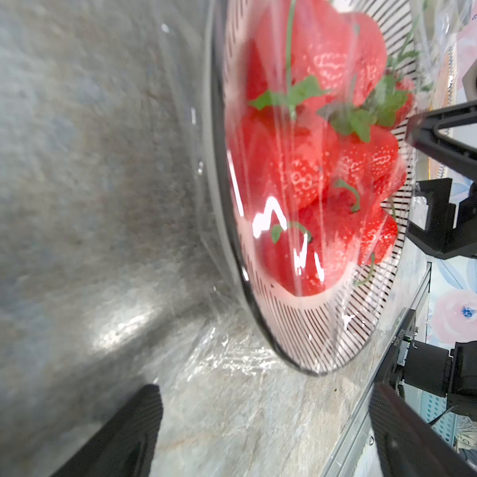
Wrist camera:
Question: How close are the fingertips to the plastic wrap seen at (233, 354), distance-wise? (Unit: millimeters) Format: JSON
Answer: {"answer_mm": 34}

